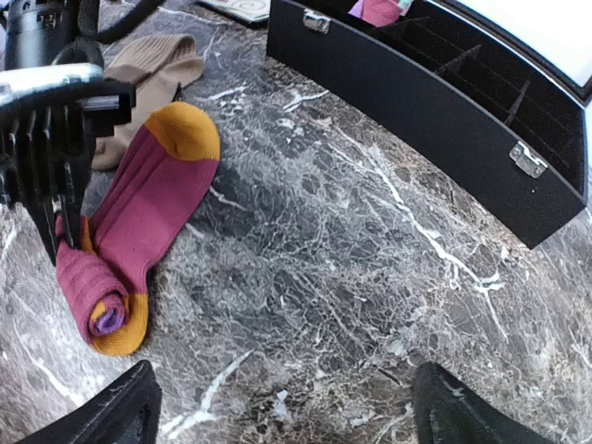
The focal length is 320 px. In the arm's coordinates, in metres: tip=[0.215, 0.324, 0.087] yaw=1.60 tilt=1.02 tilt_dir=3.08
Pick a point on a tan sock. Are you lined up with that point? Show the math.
Tan sock: at (161, 64)
Spot straight below the gripper: (270, 391)
Offset right in the picture ≈ -0.126 m
Offset up in the picture ≈ 0.292 m
Picture right, in the arm's axes = (cos(yaw), sin(yaw)) = (cos(1.60), sin(1.60)) = (-0.029, 1.000)
Picture up, in the arm's axes = (-sin(yaw), cos(yaw)) = (-1.000, -0.029)
Move = offset right · picture right + offset up · picture up = -0.126 · (-0.029, 1.000) + 0.292 · (-1.000, -0.029) = (-0.288, -0.134) m
New position = tip + move = (0.215, 0.324) + (-0.288, -0.134) = (-0.073, 0.190) m
Length of the move = √((-0.288)² + (-0.134)²) = 0.318 m
Lined up (within 0.02 m)? 0.318 ≥ 0.02, so no
